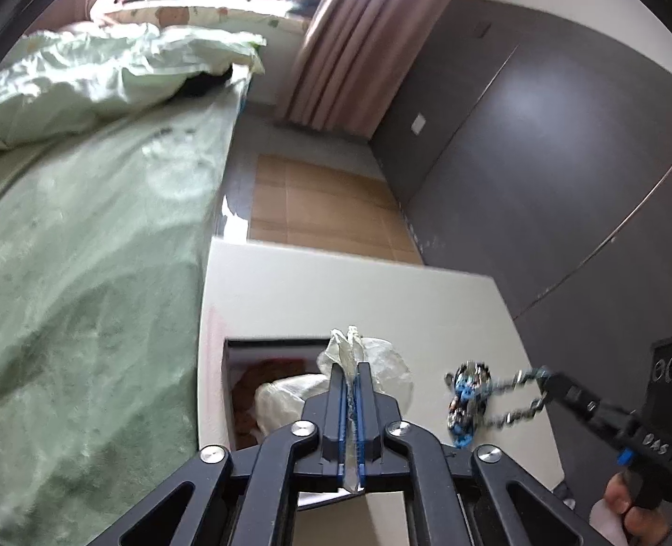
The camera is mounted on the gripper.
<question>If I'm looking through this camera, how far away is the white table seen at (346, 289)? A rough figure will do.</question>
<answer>12 inches</answer>
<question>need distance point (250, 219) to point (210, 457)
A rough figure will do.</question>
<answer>38 inches</answer>
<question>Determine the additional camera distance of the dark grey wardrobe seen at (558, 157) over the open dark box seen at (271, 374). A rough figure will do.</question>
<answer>16 inches</answer>
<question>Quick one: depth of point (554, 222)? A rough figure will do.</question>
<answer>25 inches</answer>
